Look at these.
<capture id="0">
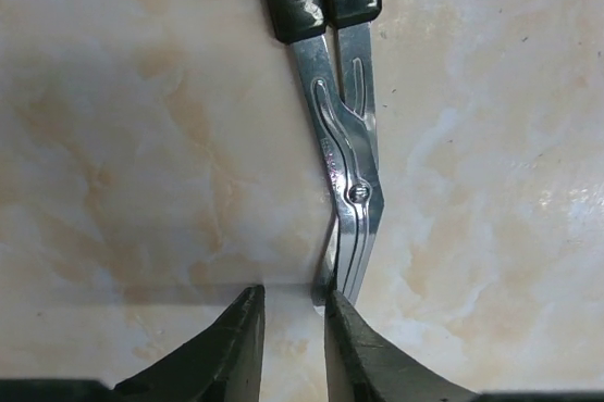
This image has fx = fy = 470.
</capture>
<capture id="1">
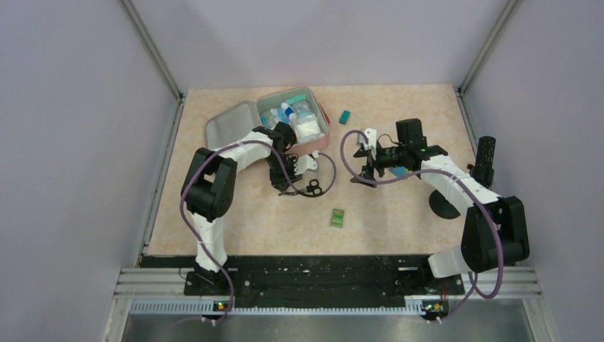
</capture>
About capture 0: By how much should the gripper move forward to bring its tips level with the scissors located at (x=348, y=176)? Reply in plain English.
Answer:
Moving straight along its axis, the tool tip reaches the level of the scissors located at (x=348, y=176) after 0.019 m.
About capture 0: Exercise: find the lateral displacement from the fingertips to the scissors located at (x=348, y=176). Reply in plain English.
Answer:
The sideways correction needed to align the end effector with the scissors located at (x=348, y=176) is 0.016 m right.
